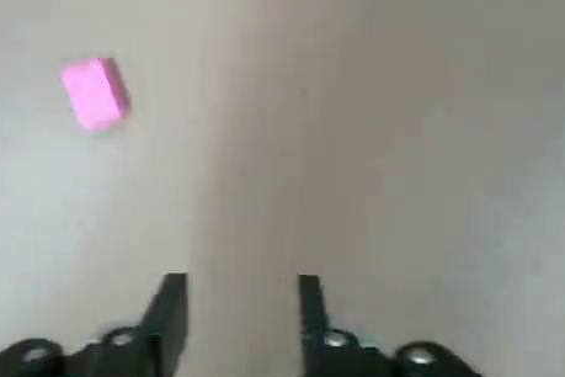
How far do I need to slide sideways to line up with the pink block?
9.1 centimetres left
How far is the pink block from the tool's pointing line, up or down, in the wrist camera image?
7.1 centimetres up
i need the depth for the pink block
roughly 26.0 centimetres
